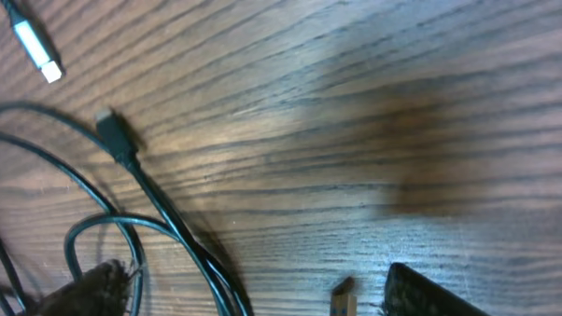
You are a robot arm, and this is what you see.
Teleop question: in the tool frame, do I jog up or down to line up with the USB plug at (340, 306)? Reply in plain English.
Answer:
Go down.
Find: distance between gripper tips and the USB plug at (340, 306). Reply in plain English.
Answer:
About 5.3 cm from the USB plug at (340, 306).
